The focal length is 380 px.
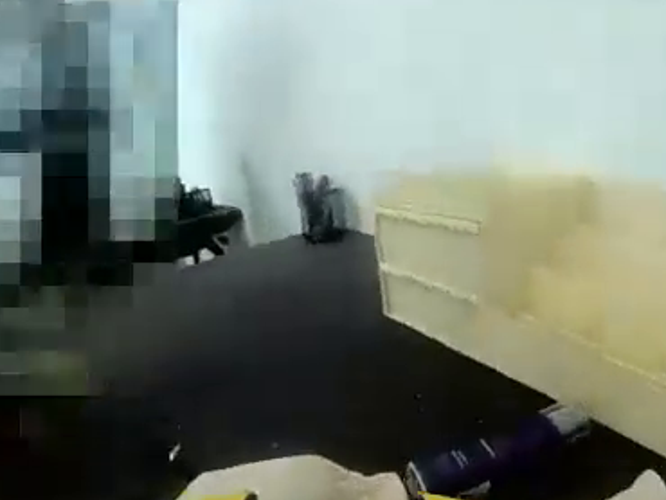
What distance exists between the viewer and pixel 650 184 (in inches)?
11.56

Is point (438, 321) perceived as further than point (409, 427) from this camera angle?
Yes

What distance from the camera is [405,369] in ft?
0.996

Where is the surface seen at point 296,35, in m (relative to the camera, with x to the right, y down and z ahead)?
(-0.089, -0.525, 0.812)

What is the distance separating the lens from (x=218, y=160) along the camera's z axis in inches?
60.75

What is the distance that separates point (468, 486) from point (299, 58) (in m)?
0.892

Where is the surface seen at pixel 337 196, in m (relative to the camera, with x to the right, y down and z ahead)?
(0.008, -0.105, 0.744)

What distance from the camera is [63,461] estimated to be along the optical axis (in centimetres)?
21.6

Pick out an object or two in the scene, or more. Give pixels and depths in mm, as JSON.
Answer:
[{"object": "dark purple cosmetic bottle", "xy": [499, 452], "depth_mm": 166}]

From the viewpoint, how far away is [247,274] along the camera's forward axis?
61.4 centimetres

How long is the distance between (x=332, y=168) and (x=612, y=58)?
1.993 ft

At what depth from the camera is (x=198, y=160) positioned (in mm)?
1842

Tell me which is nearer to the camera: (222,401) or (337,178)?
(222,401)

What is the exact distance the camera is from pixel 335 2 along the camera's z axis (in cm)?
66.2

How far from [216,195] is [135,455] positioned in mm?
1562

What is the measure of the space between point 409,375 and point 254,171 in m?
1.042

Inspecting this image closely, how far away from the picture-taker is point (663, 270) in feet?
0.751
